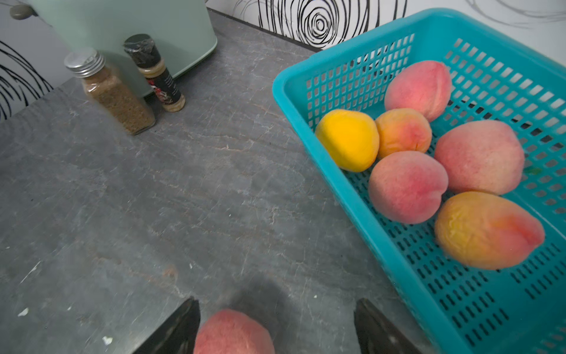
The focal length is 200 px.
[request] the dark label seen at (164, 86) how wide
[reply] 3.5 centimeters
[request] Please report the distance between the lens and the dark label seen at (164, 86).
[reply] 32.0 centimeters
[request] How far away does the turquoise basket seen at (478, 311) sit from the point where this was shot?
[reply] 19.9 centimeters
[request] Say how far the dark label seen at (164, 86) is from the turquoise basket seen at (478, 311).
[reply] 48.3 centimeters
